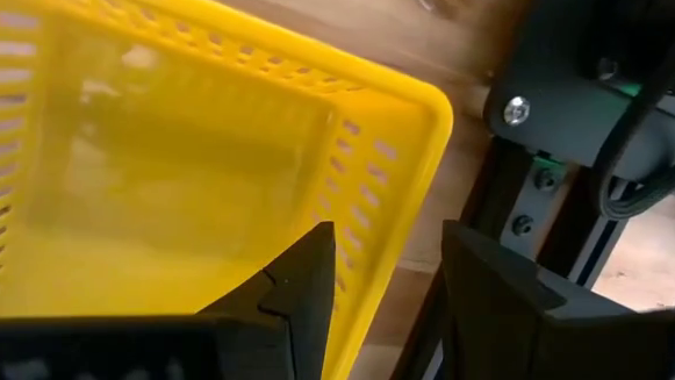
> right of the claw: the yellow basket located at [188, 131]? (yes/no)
no
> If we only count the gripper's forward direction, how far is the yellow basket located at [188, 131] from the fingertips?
0.034 meters in the pointing direction.
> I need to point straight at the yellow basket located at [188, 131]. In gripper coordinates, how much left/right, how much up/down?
Move the gripper 0.070 meters left and 0.023 meters up.
